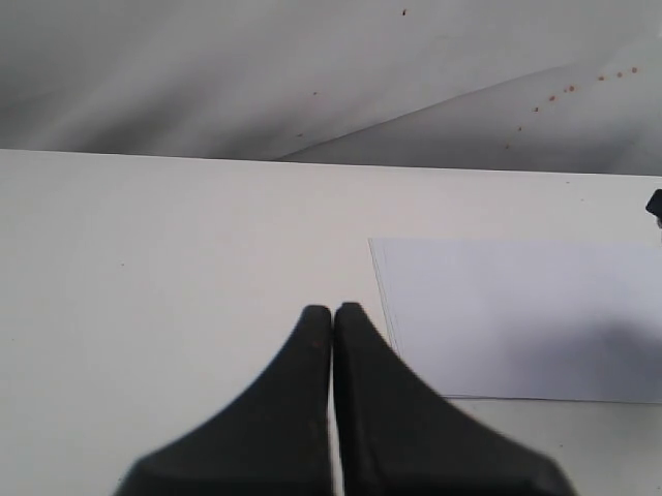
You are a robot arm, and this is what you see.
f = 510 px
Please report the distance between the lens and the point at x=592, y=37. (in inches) Depth: 29 inches.
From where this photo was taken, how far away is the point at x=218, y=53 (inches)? Approximately 28 inches.
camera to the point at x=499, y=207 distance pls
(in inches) I'd say 25 inches.
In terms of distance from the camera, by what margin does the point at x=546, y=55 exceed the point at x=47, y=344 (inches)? It's 15 inches farther away.
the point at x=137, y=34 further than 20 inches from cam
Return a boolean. true
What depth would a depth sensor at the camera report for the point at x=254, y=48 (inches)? 28 inches, roughly.
